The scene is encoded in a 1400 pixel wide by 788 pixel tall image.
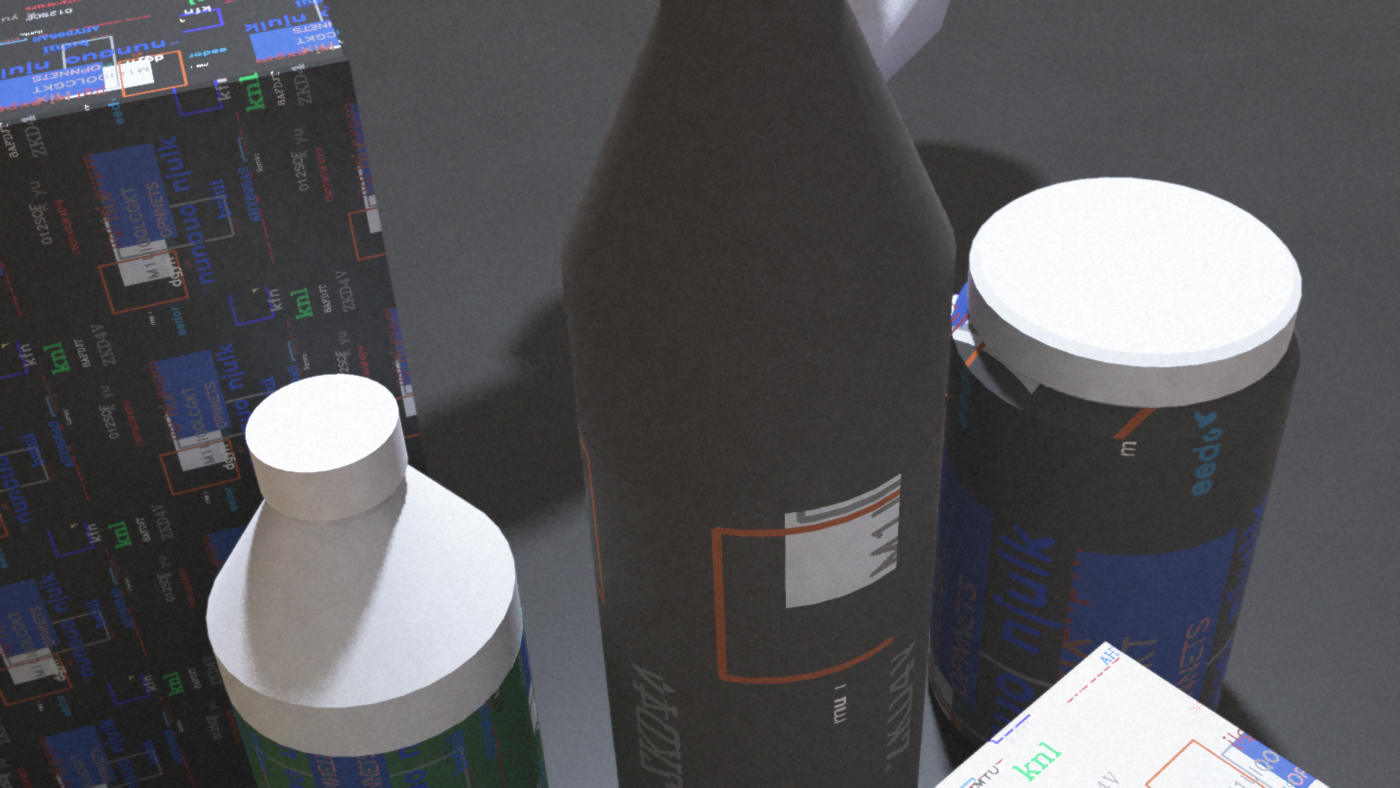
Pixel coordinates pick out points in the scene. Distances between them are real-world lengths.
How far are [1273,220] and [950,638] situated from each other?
0.965 ft

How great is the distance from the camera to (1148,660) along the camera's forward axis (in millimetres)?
408

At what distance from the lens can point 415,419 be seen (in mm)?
398

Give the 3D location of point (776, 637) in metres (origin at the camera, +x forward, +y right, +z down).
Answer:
(0.335, 0.015, 0.049)

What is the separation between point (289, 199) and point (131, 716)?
15.4 cm

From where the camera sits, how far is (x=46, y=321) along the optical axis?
13.77 inches

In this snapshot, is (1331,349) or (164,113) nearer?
(164,113)

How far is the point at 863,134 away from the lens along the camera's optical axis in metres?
0.288

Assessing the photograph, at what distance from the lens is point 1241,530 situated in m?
0.393

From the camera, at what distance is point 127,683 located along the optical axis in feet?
1.368

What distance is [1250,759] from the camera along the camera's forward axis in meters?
0.305

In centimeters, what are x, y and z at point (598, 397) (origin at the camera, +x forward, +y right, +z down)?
(31.6, -1.9, 0.1)

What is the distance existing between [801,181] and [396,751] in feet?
0.494

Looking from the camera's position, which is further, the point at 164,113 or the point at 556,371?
the point at 556,371

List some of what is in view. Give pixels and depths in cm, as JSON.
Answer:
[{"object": "jar", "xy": [1106, 441], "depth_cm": 36.4}]

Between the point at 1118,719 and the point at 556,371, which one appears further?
the point at 556,371

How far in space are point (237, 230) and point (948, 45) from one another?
1.597 ft

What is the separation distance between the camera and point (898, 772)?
1.264 ft
